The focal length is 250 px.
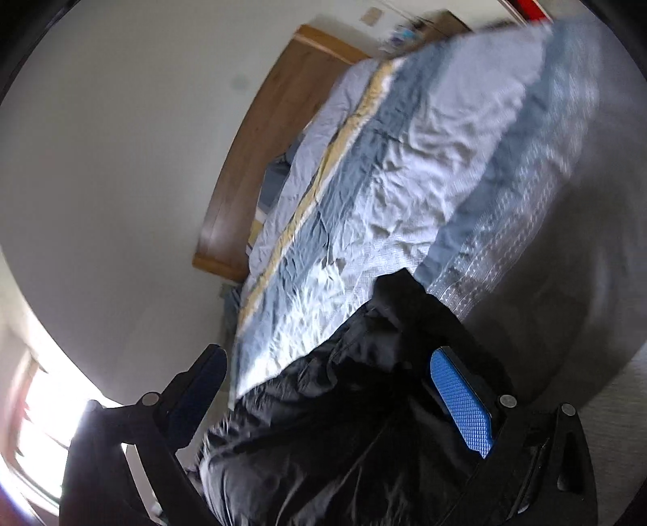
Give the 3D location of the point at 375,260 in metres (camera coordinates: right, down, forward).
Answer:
(0.078, -0.027, 0.415)

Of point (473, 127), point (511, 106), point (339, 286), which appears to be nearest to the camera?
point (511, 106)

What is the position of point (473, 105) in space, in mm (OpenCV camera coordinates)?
(235, -277, 284)

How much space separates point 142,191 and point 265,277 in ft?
4.069

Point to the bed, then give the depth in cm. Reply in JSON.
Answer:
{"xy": [445, 170], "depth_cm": 31.1}

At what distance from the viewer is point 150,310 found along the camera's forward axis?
5.286ft

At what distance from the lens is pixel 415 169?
0.384 meters

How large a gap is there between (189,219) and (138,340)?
3.206 ft

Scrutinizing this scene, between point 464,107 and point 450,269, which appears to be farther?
point 464,107

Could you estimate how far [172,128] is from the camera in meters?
1.196

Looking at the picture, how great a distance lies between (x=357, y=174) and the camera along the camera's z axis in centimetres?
63.0

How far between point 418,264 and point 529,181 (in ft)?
0.582

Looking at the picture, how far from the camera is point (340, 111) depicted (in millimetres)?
956

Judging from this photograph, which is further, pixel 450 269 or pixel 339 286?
pixel 339 286

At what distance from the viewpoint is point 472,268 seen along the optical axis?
0.228 meters

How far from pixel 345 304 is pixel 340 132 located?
0.836m

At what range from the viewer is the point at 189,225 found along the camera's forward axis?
158.3cm

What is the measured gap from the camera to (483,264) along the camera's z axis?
21.7 cm
